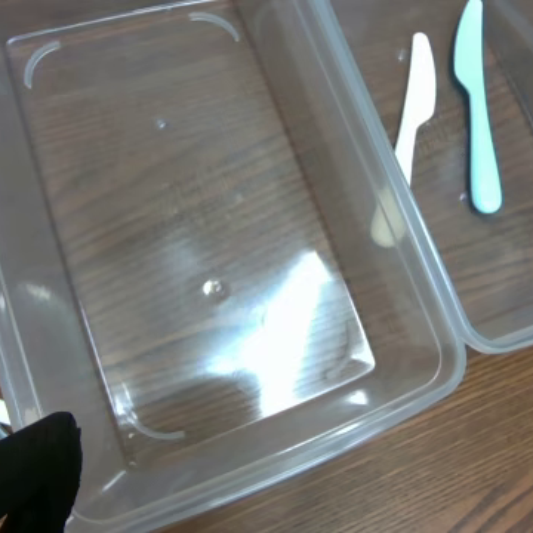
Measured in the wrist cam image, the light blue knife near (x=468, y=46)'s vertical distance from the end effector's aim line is 63 mm up.
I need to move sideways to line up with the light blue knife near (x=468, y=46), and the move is 115 mm right.
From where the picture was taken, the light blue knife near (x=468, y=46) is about 367 mm away.
